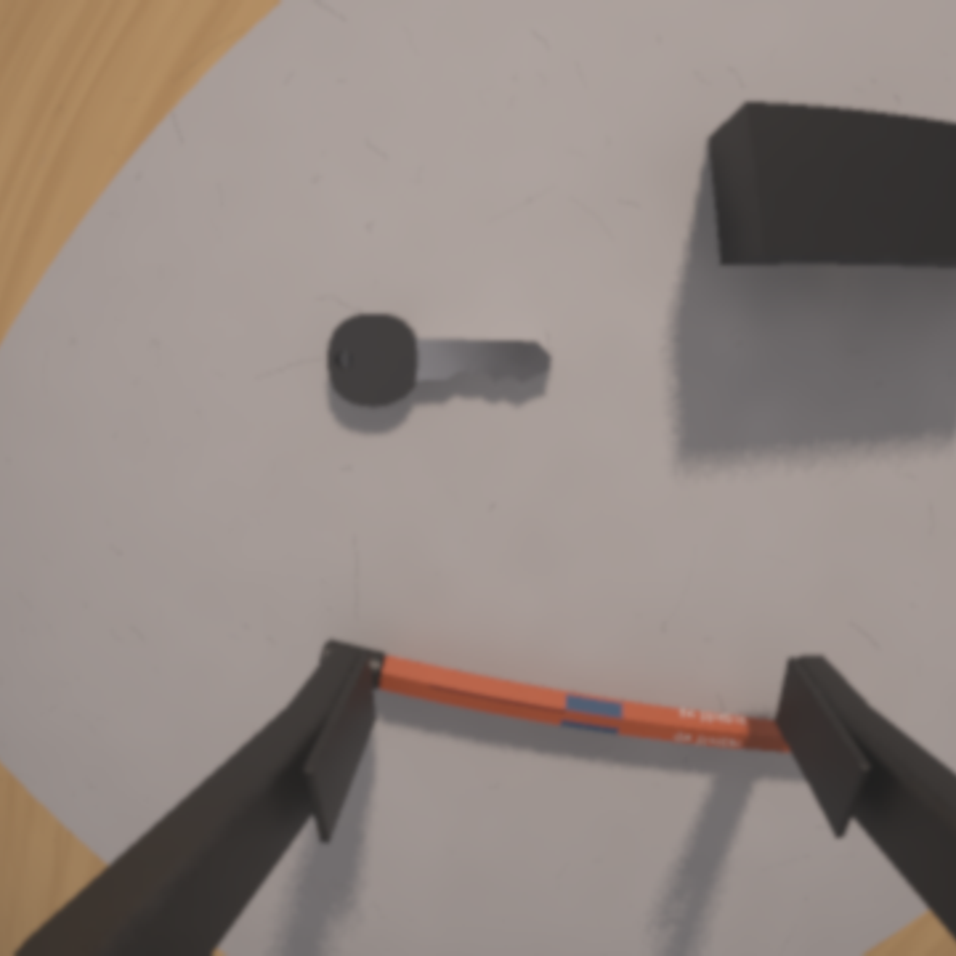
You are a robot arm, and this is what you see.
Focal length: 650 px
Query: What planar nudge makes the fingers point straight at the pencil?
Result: Left by 0.3 cm / down by 0.6 cm
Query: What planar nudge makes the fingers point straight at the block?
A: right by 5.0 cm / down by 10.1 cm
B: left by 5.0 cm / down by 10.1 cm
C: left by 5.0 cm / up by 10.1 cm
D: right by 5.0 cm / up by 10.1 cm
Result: D
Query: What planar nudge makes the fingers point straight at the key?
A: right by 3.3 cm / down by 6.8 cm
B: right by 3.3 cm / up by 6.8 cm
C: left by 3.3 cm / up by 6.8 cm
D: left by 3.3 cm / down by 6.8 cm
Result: C
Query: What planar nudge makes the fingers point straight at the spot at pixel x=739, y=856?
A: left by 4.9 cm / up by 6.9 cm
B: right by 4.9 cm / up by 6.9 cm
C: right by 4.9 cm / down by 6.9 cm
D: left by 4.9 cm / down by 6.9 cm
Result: C
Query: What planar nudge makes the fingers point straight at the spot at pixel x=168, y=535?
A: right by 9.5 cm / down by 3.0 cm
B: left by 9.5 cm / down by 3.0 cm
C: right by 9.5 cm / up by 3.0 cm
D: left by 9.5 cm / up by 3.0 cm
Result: D
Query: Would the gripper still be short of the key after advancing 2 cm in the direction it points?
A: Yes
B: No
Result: B
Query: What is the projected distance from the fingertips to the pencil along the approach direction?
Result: 0.5 cm
